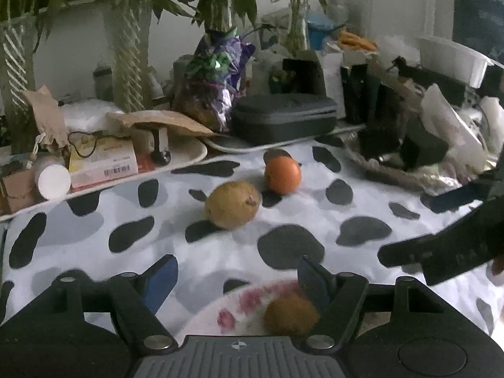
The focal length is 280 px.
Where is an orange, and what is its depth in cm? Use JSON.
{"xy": [282, 174], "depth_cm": 35.4}
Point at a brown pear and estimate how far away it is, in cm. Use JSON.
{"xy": [232, 208], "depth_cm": 29.1}
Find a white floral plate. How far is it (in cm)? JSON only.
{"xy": [211, 315], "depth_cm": 19.0}
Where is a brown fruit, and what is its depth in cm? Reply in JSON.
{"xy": [290, 315], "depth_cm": 18.0}
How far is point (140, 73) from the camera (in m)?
0.46
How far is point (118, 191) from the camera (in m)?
0.34
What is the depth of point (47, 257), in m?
0.24
